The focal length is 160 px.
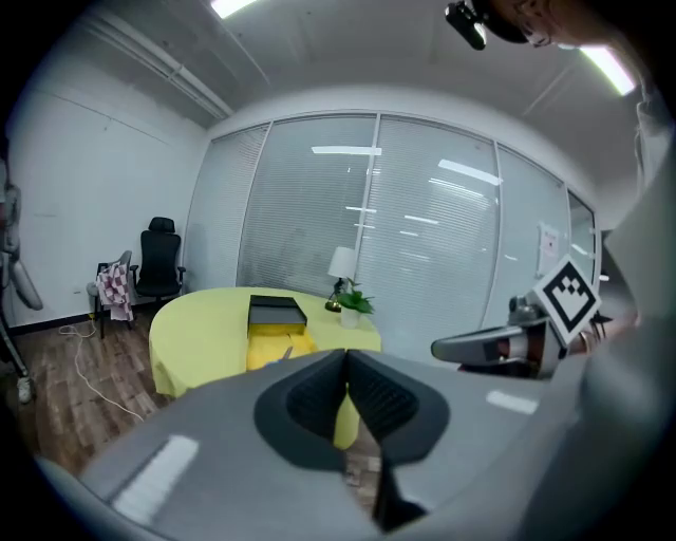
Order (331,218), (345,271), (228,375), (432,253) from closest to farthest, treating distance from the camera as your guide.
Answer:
(228,375) < (345,271) < (432,253) < (331,218)

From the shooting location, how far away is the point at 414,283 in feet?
3.545

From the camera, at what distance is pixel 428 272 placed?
105.8 centimetres

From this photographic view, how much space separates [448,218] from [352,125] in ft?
3.706

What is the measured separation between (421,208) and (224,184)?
6.331 feet

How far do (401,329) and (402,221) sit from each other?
0.793 m

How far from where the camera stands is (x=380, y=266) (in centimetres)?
112.2

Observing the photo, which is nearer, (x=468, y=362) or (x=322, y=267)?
(x=468, y=362)

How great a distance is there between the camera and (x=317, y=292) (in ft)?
4.005

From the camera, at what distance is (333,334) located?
62.3 cm

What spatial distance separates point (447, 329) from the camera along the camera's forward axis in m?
1.041

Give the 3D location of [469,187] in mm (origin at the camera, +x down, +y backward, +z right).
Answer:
(-645, -961, 1003)

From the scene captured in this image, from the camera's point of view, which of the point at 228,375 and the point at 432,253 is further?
the point at 432,253

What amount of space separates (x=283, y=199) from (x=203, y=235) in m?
1.094

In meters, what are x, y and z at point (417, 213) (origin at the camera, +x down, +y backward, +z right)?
(-0.407, -1.055, 0.557)

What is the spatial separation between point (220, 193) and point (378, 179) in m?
1.617

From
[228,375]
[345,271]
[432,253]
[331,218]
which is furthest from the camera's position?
[331,218]

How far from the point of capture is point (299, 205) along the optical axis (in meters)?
1.224

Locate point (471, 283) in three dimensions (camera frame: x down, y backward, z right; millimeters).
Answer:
(102, -995, 977)

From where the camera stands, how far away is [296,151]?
1213 millimetres

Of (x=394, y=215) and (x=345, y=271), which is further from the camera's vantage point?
(x=394, y=215)

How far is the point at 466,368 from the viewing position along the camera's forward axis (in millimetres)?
137

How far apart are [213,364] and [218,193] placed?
1.834 m
